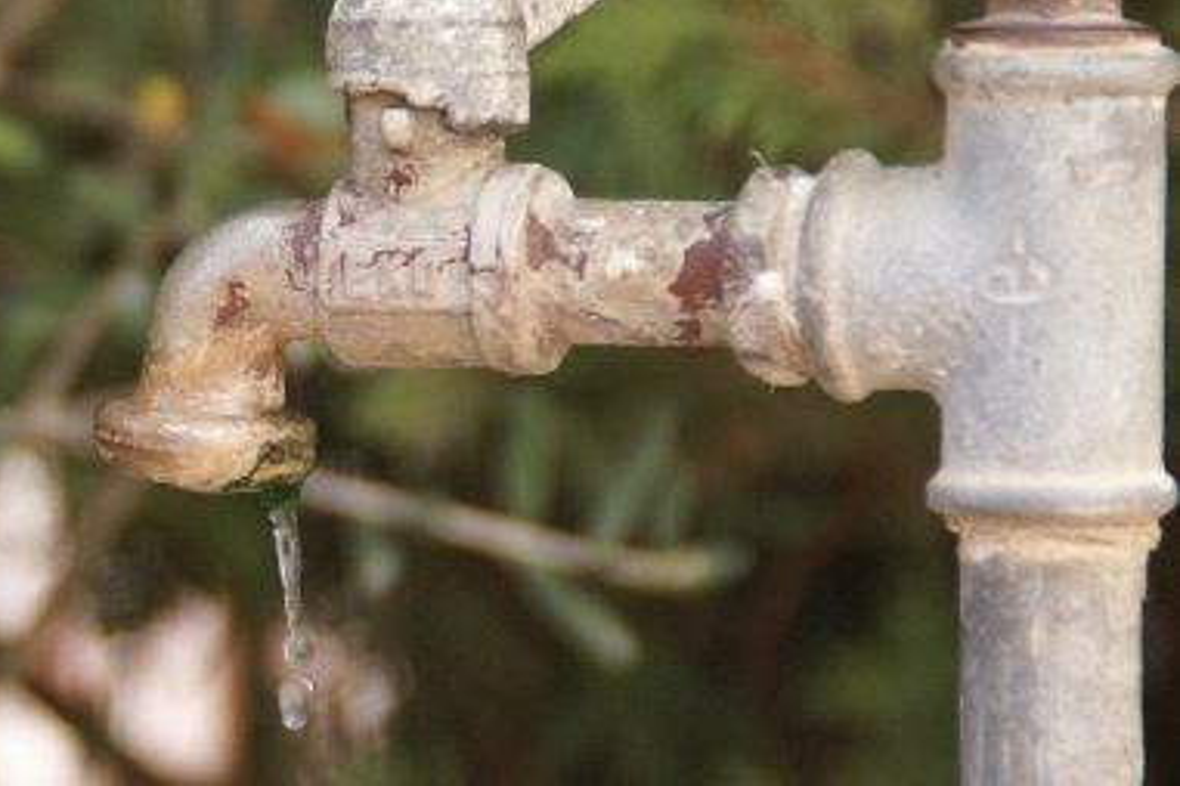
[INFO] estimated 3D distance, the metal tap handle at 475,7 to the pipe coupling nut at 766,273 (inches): 2.3
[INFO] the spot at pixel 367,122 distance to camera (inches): 22.7
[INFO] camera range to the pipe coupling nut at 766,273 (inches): 21.6
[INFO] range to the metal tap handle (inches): 22.2
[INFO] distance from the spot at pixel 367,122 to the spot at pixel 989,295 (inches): 3.8
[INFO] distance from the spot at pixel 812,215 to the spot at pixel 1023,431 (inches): 1.6
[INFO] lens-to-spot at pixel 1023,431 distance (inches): 21.4
